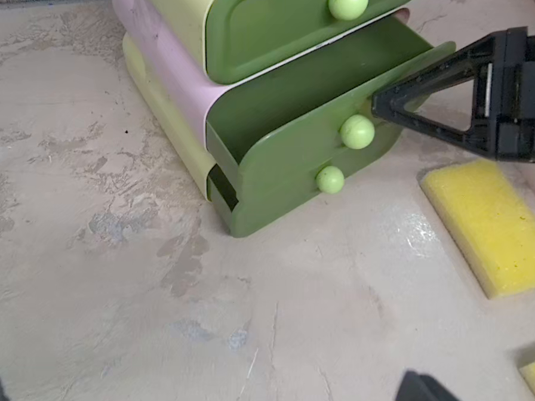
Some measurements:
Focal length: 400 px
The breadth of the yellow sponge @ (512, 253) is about 0.07 m.
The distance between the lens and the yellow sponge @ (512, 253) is 0.34 m.
